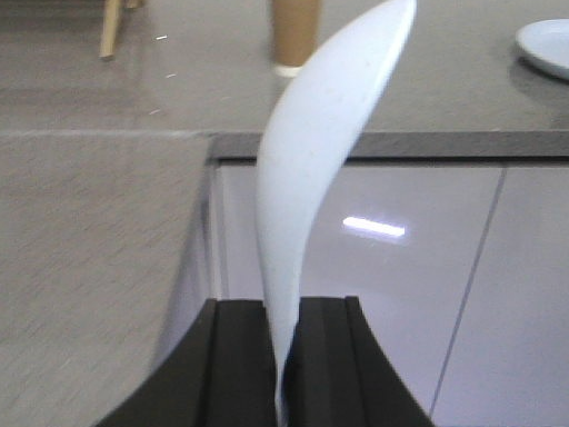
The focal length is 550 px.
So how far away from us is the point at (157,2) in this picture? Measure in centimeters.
The depth at the point at (157,2) is 111.2 centimeters.

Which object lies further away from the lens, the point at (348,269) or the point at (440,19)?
Measured from the camera, the farther of the point at (348,269) and the point at (440,19) is the point at (440,19).

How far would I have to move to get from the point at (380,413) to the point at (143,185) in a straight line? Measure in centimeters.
The estimated distance from the point at (143,185) to the point at (380,413) is 56.9 centimeters.

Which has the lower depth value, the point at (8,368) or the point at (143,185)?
Of the two, the point at (8,368) and the point at (143,185), the one nearest the camera is the point at (8,368).

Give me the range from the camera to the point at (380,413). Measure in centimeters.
The distance from the camera to the point at (380,413) is 8.2 centimeters.

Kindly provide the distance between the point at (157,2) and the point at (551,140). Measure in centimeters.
In the real scene, the point at (157,2) and the point at (551,140) are separated by 79.6 centimeters, point to point.

